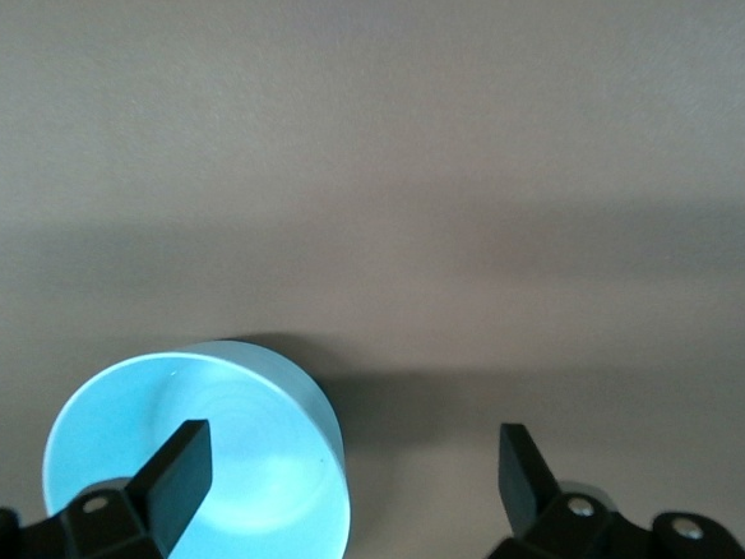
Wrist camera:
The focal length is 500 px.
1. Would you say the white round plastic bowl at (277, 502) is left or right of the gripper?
left
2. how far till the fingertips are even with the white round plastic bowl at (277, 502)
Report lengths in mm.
55 mm
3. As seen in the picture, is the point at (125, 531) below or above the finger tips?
below
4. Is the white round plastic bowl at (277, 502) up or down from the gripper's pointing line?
down
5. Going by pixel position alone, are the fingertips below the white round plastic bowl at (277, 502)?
no
